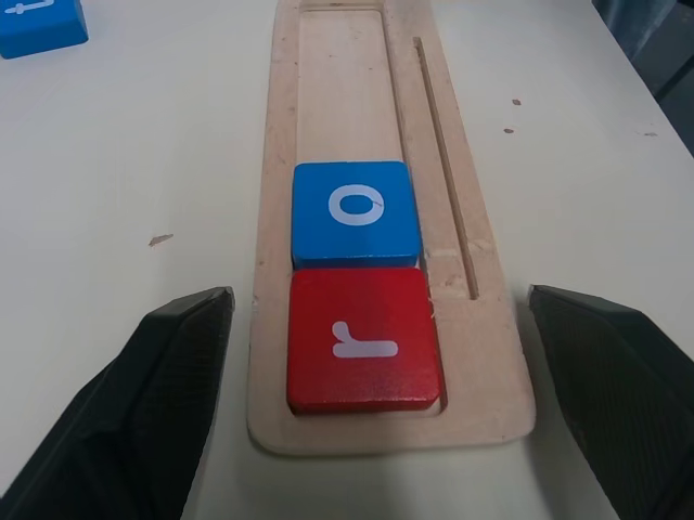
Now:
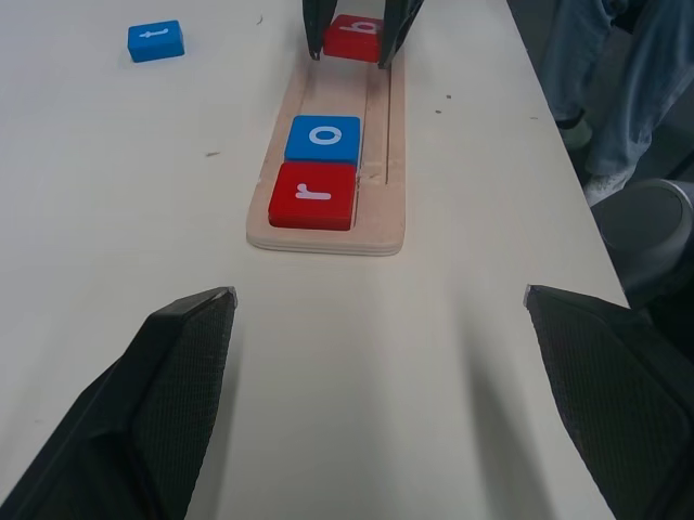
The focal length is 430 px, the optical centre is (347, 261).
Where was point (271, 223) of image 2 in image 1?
[293, 410]
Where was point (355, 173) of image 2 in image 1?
[424, 284]
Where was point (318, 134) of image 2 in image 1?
[343, 204]
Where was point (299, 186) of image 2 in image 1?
[336, 329]
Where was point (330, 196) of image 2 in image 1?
[396, 348]
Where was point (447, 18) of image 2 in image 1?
out of view
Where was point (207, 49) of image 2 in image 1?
[128, 30]
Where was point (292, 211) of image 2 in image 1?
[333, 392]
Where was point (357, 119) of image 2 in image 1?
[401, 166]
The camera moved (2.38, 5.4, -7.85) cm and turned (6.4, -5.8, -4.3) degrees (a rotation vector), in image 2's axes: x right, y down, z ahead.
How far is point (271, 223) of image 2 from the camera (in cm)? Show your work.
In image 1: (293, 410)
Lens distortion: small
Without the rotation = (293, 410) rotated by (-6.4, 5.8, 4.3) degrees = (322, 461)
Disparity in y = 461 - 223 = 238 px
Pixels from centre = 461 - 261 = 200 px
Depth = (focal length * move down - pixels from centre * move ahead) / disparity = (430 * 5.4 - 200 * (-7.85)) / 238 = (2322 - (-1570)) / 238 = 3892 / 238 = 16.4 cm
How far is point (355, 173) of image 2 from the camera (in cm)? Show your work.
In image 1: (424, 284)
Lens distortion: small
Without the rotation = (424, 284) rotated by (-6.4, 5.8, 4.3) degrees = (467, 341)
Disparity in y = 341 - 173 = 168 px
Pixels from centre = 341 - 261 = 80 px
Depth = (focal length * move down - pixels from centre * move ahead) / disparity = (430 * 5.4 - 80 * (-7.85)) / 168 = (2322 - (-628)) / 168 = 2950 / 168 = 17.6 cm
